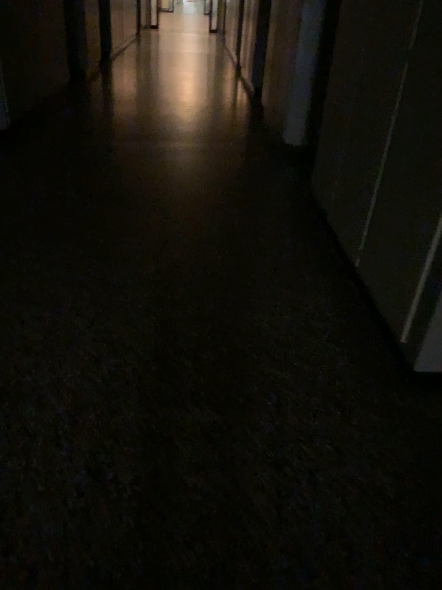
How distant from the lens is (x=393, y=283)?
6.91 feet

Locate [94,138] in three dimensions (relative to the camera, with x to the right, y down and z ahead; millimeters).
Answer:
(-1240, -1481, 4820)

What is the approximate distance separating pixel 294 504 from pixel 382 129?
5.58ft

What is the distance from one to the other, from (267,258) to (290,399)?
118 centimetres

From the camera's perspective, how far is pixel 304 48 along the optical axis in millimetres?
4504

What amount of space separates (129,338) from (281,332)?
0.70m

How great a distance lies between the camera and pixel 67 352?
2.06 m

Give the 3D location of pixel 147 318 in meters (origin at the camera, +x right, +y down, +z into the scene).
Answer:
(-0.35, 0.14, 2.32)

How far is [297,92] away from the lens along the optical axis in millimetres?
4672

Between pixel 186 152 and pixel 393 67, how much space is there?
2.70 meters

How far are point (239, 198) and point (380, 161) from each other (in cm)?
157

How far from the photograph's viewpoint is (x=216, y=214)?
3.46 meters

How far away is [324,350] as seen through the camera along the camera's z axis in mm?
2188

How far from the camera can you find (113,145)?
15.3 ft

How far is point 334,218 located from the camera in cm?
299

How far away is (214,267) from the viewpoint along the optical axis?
279 centimetres

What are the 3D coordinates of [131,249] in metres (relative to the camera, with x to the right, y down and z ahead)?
(-0.53, -0.24, 2.92)

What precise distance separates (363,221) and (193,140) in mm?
2908
